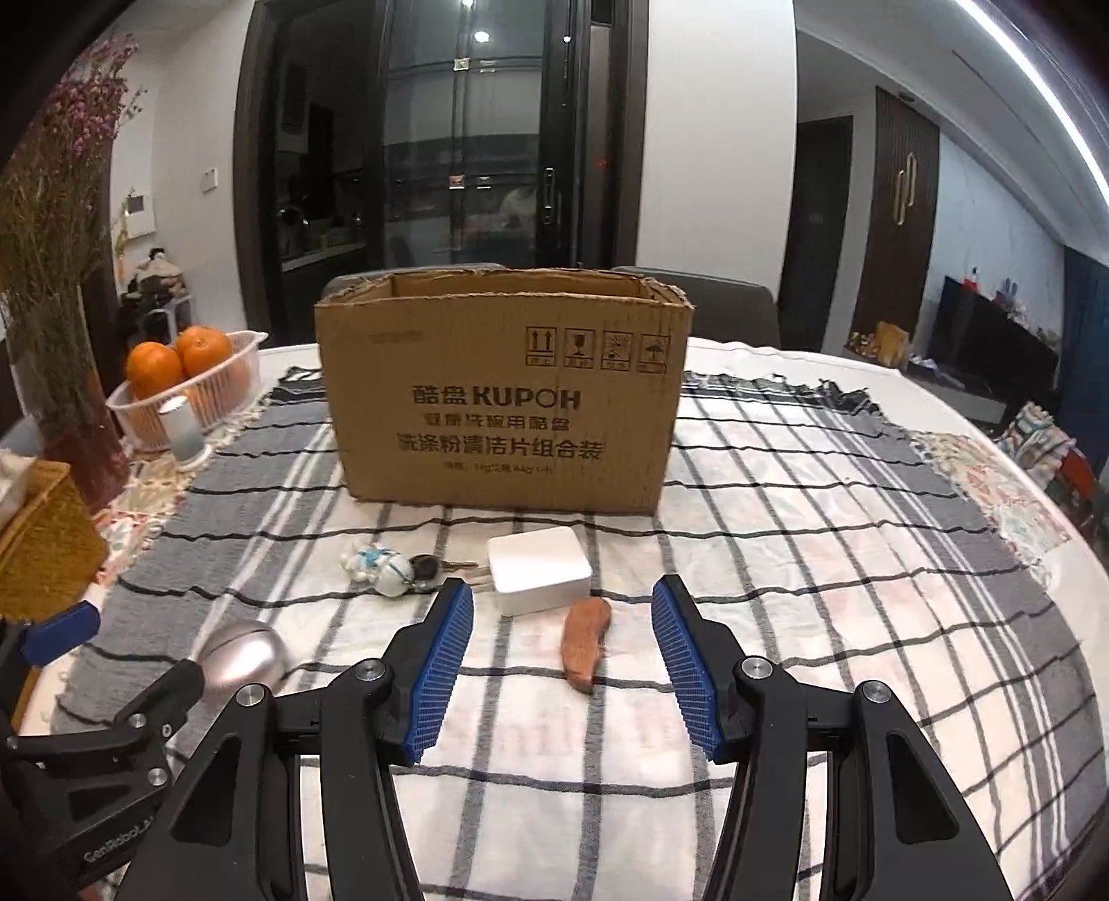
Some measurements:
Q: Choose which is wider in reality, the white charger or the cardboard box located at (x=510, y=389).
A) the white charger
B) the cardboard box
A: B
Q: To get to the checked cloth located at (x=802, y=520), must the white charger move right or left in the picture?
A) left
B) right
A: B
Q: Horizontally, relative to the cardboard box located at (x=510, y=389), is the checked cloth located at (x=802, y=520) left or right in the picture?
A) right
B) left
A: A
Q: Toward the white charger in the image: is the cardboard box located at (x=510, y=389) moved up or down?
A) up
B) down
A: B
